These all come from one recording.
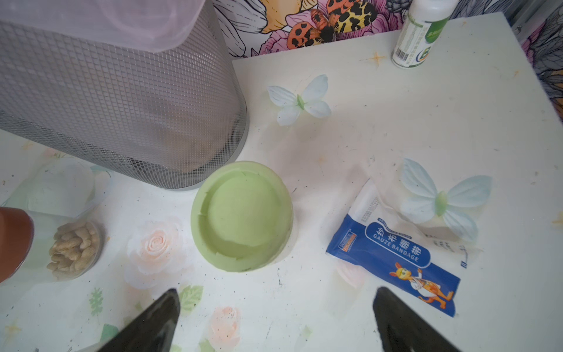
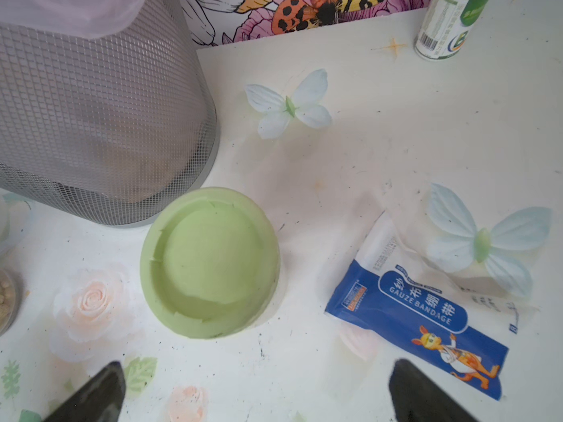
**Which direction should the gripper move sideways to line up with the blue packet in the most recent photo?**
right

